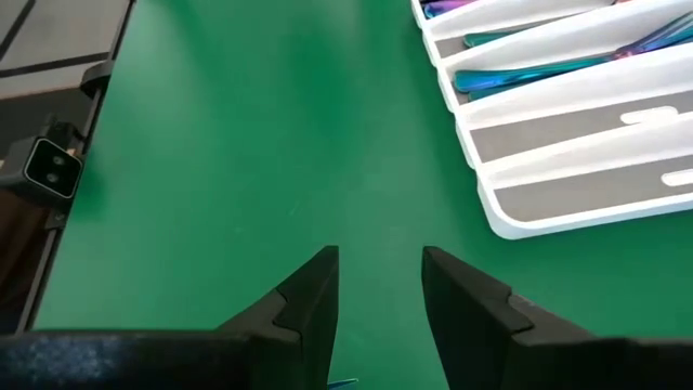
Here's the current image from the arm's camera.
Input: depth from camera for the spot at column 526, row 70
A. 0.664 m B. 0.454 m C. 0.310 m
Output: C. 0.310 m
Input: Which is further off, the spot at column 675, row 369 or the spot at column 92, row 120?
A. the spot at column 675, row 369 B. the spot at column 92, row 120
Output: B. the spot at column 92, row 120
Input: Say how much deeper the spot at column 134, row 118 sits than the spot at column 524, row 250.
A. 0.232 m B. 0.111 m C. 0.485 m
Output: B. 0.111 m
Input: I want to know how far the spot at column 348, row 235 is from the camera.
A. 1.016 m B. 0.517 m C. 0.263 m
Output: C. 0.263 m
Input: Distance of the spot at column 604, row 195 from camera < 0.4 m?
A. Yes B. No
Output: A. Yes
